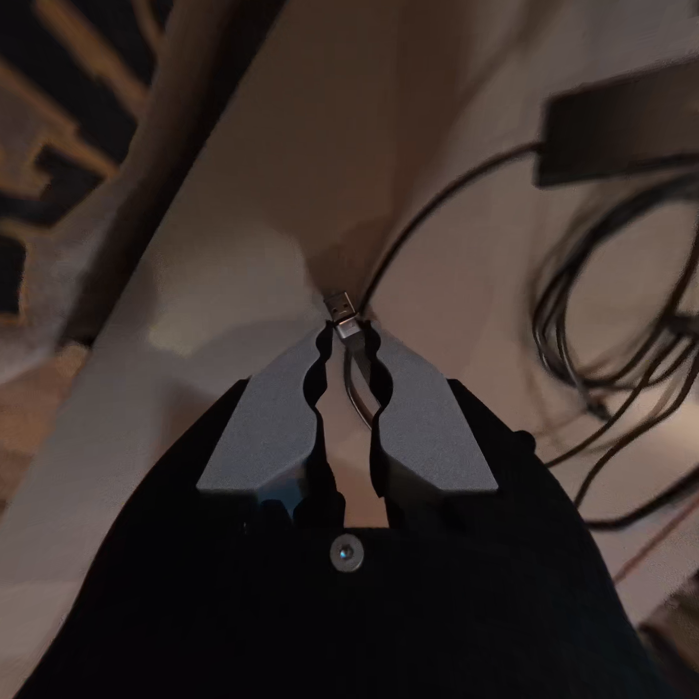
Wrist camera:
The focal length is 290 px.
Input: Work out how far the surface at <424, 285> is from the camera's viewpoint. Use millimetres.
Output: 171mm
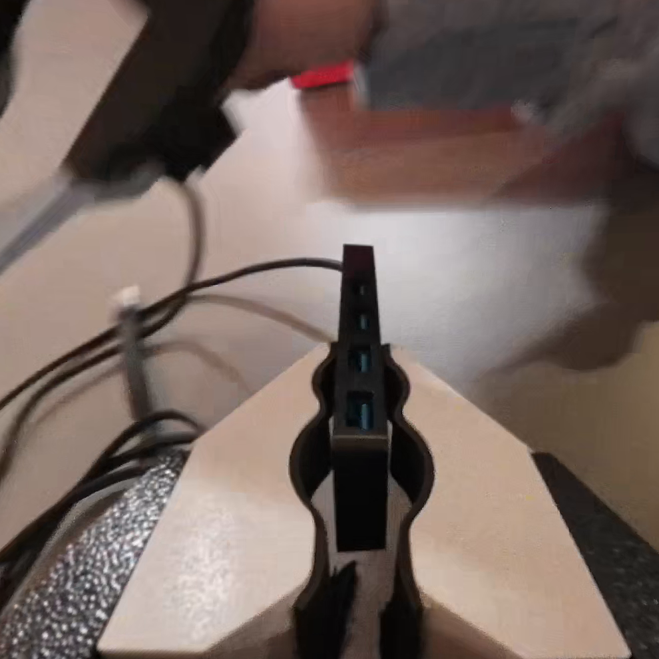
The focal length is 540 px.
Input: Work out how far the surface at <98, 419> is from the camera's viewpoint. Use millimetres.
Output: 274mm
